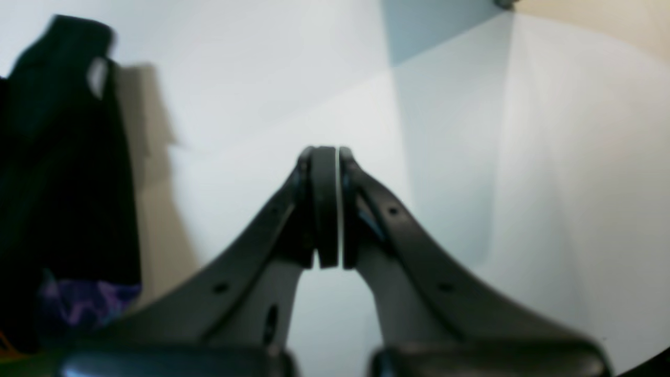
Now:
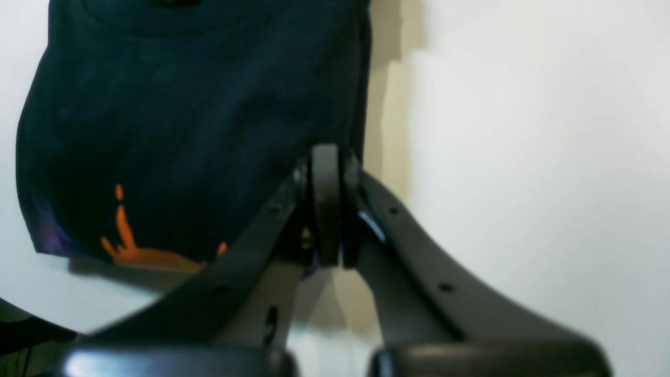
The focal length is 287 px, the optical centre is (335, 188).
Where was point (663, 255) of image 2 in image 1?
[334, 310]
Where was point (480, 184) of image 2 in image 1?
hidden
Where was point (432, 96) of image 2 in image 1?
[193, 210]
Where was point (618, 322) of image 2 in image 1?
[310, 360]
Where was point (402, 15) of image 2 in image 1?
[170, 142]
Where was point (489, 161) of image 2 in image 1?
hidden
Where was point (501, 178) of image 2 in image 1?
hidden
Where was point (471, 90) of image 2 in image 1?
[222, 205]
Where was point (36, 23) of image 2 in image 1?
out of view
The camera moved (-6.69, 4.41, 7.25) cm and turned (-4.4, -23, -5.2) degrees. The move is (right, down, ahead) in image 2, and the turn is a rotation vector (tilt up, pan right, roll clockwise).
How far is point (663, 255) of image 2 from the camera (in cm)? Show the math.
In image 1: (334, 310)
Lens distortion: too large to triangulate
Depth ~ 11.8 cm
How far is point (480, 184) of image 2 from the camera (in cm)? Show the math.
In image 1: hidden, so can't triangulate
Depth ~ 14.1 cm
